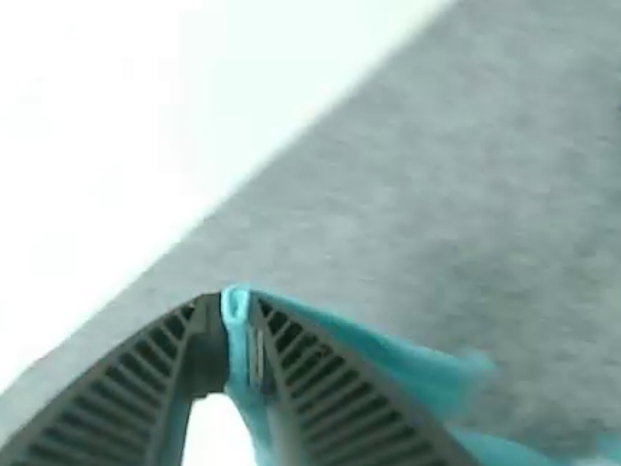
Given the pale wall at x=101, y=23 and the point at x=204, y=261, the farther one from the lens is the point at x=204, y=261.
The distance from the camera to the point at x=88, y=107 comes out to 46 centimetres.
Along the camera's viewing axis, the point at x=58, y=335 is 55 centimetres out.
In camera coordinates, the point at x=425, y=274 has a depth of 48 centimetres.
